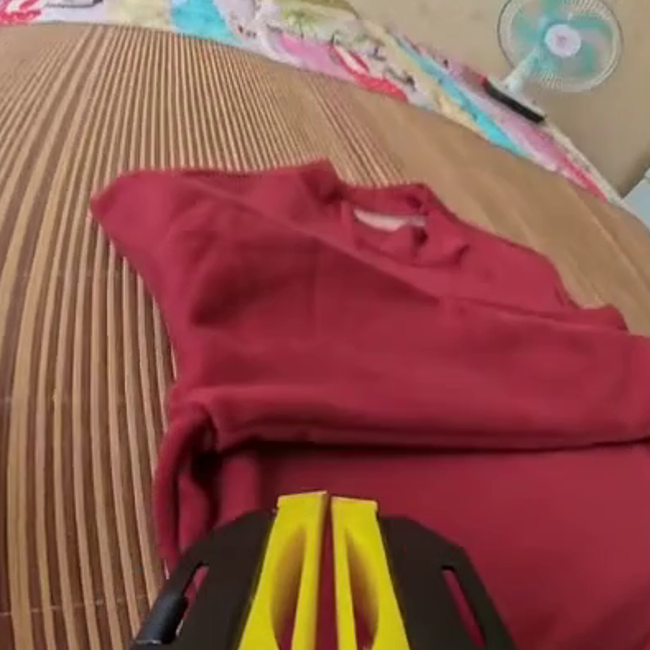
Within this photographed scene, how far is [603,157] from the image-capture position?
8.869ft

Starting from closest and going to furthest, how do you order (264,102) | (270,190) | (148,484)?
(148,484) < (270,190) < (264,102)

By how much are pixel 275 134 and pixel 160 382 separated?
49.8 cm

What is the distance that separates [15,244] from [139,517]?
25.9cm

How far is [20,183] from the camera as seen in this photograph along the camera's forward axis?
0.398 meters

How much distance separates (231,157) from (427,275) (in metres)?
0.275

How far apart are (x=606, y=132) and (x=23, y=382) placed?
3.230 m

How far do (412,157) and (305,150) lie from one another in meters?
0.258

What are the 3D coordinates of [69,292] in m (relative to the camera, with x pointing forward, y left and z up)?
(0.326, 0.187, 0.037)

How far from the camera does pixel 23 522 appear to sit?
203mm

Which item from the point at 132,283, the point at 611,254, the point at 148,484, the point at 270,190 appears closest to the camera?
the point at 148,484

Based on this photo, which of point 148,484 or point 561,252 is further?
point 561,252

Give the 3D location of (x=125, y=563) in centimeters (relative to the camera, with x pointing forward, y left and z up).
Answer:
(20.8, 10.9, -11.8)

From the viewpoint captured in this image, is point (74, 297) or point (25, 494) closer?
point (25, 494)

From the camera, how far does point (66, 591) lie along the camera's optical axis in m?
0.186

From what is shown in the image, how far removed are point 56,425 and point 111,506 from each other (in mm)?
63

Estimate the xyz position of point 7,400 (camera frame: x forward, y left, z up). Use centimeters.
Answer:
(24.9, 19.6, -3.0)

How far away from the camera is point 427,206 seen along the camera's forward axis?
25.78 inches

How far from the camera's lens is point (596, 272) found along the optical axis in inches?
36.36

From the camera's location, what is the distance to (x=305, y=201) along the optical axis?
52.8 cm

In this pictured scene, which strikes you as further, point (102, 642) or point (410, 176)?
point (410, 176)

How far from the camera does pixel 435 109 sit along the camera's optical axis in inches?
48.02

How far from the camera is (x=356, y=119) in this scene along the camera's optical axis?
874 mm
